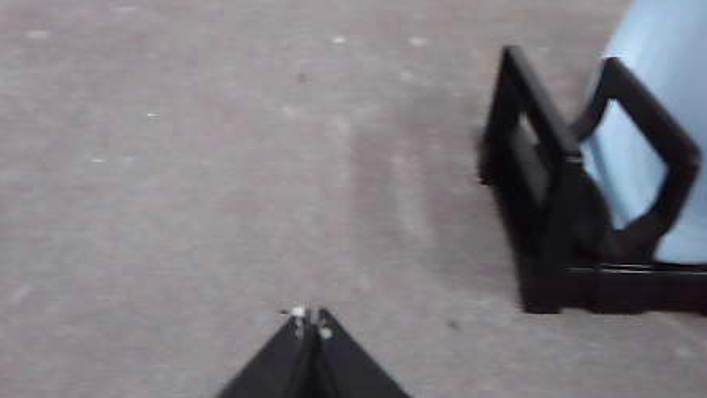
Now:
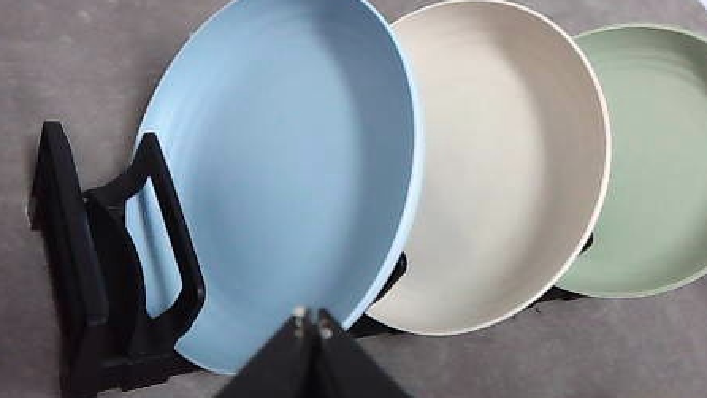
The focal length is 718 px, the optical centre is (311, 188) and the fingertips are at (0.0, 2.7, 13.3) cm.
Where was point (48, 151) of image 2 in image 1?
[512, 68]
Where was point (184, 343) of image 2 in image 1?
[669, 249]
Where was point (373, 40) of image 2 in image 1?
out of view
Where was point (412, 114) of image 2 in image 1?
out of view
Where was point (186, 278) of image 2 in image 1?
[672, 158]
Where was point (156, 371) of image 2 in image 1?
[630, 296]
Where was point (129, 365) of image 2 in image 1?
[600, 274]
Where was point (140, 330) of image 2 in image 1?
[611, 238]
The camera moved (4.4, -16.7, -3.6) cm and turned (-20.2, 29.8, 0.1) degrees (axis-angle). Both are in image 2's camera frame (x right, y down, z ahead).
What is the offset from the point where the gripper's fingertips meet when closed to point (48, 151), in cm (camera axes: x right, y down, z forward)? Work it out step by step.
In image 1: (512, 68)
Lens distortion: small
Corrected for the turn = (512, 68) rotated by (20.2, -29.8, -0.1) degrees = (126, -225)
Parallax in y = -225 − 151 = -376 px
Pixels from centre = -225 − 188 = -413 px
Depth = (focal length × move down − pixels from centre × move ahead) / parallax = (718 × (-16.7) − (-413) × (-3.6)) / (-376) = (-11990.6 − 1486.8) / (-376) = -13477.4 / (-376) = 35.8 cm
Right of the camera = (x − centre x) × depth / focal length = (48 − 311) × 35.8 / 718 = -13.1 cm
Down from the camera = (y − centre y) × depth / focal length = (151 − 188) × 35.8 / 718 = -1.8 cm
From the fingertips = (right, down, depth) − fingertips = (-13.1, -1.8, 35.8) − (0.0, 2.7, 13.3) = (-13.1, -4.5, 22.5) cm
Between the fingers? no
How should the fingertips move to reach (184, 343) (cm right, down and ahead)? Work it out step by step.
In image 1: (669, 249)
Lens distortion: small
Corrected for the turn = (669, 249) rotated by (20.2, -29.8, -0.1) degrees = (270, -8)
Parallax in y = -8 − 343 = -351 px
Pixels from centre = -8 − 188 = -196 px
Depth = (focal length × move down − pixels from centre × move ahead) / parallax = (718 × (-16.7) − (-196) × (-3.6)) / (-351) = (-11990.6 − 705.6) / (-351) = -12696.2 / (-351) = 36.2 cm
Right of the camera = (x − centre x) × depth / focal length = (184 − 311) × 36.2 / 718 = -6.4 cm
Down from the camera = (y − centre y) × depth / focal length = (343 − 188) × 36.2 / 718 = 7.8 cm
From the fingertips = (right, down, depth) − fingertips = (-6.4, 7.8, 36.2) − (0.0, 2.7, 13.3) = (-6.4, 5.1, 22.9) cm
Between the fingers? no
